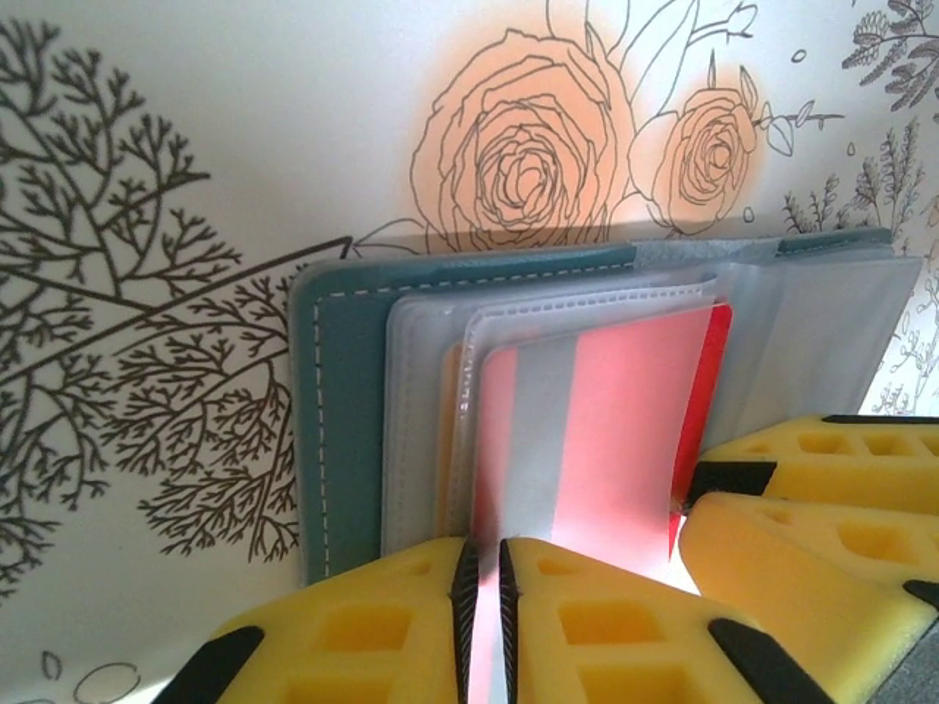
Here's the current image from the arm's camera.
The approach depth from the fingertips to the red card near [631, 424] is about 0.016 m.
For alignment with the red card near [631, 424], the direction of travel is right.
